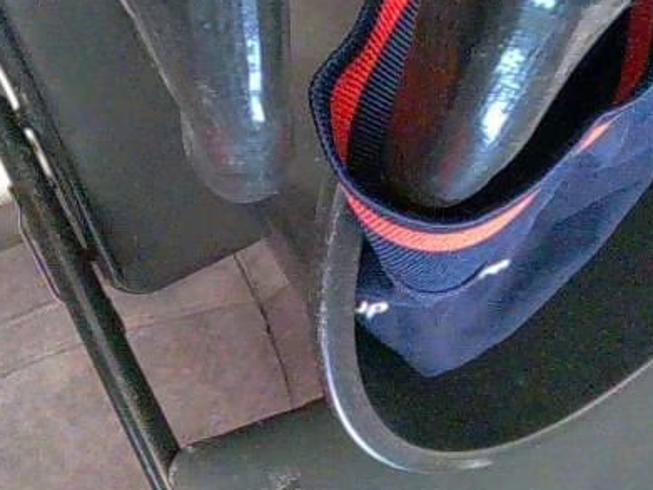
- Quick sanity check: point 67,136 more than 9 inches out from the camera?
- yep
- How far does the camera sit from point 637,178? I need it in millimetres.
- 238 millimetres from the camera.
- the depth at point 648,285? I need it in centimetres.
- 33.0 centimetres or so.
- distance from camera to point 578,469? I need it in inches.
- It's roughly 13.2 inches from the lens.
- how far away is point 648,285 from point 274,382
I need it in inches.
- Approximately 9.5 inches.
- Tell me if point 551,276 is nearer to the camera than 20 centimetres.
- nope
